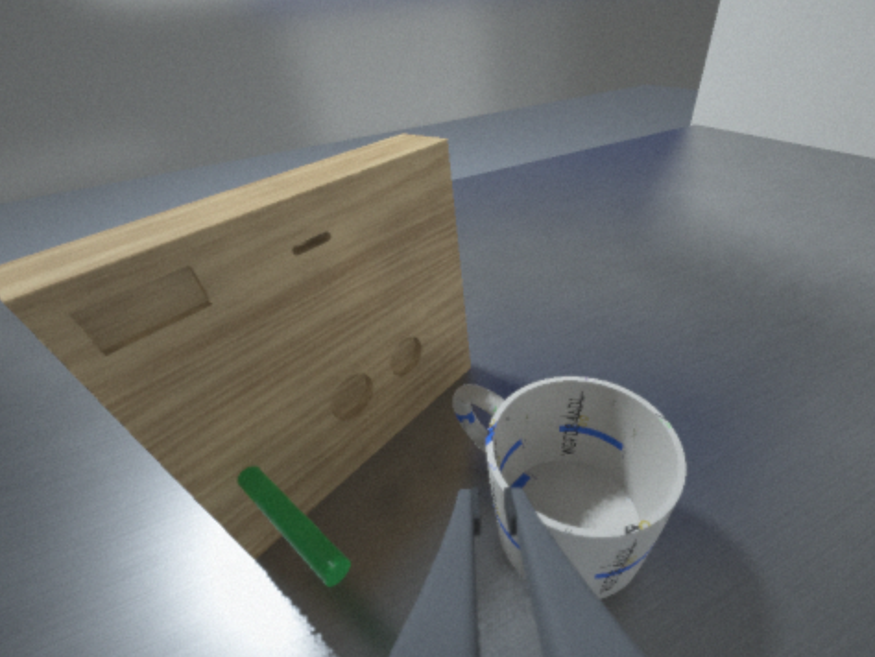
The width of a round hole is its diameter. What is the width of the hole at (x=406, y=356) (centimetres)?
2.6 centimeters
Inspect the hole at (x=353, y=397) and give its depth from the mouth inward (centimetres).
0.7 centimeters
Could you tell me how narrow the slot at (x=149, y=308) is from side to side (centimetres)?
1.6 centimeters
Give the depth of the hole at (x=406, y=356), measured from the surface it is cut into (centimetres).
0.6 centimeters
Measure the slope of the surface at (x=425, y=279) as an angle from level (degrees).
90°
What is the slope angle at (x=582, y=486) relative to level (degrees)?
0°
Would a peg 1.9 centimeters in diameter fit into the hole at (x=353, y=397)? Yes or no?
yes
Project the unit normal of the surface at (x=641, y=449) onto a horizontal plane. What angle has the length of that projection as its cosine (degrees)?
2°
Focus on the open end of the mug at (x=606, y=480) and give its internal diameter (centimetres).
7.4 centimeters
